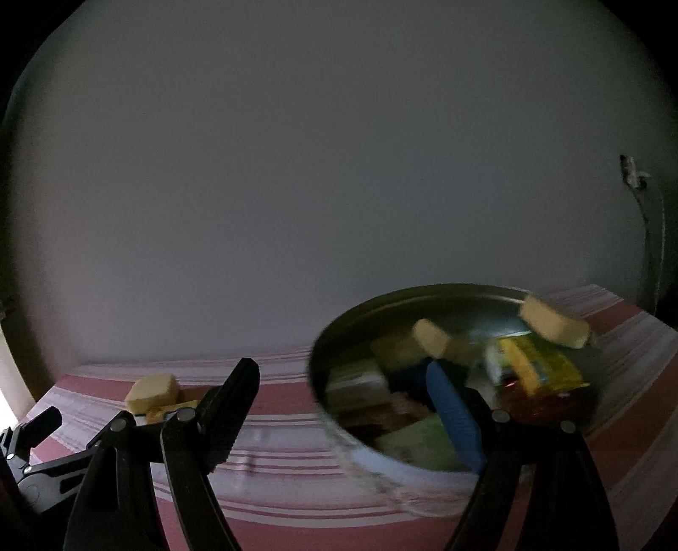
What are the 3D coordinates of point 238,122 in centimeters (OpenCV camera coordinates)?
(-13.8, -22.3, 26.9)

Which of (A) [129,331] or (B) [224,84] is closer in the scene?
(B) [224,84]

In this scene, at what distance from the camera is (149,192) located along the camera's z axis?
30.2 centimetres

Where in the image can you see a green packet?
(420, 441)

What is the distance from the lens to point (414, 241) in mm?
349

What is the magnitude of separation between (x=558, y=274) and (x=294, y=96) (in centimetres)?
51.9

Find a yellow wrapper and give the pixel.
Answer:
(538,365)

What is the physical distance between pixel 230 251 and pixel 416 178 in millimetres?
279

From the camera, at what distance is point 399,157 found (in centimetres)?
30.1

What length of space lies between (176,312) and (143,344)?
133mm

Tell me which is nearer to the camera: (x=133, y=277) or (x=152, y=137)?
(x=152, y=137)

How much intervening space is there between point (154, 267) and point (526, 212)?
2.016ft

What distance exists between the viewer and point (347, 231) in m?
0.344

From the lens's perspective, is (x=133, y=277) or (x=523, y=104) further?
(x=133, y=277)

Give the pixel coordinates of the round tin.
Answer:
(424, 462)

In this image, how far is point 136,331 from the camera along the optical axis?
39.2 cm

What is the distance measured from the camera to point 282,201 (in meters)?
0.325

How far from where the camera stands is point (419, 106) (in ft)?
0.872

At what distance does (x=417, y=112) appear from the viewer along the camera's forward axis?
27.0 centimetres

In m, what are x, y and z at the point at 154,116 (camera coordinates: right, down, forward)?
(-0.282, -0.261, 0.242)
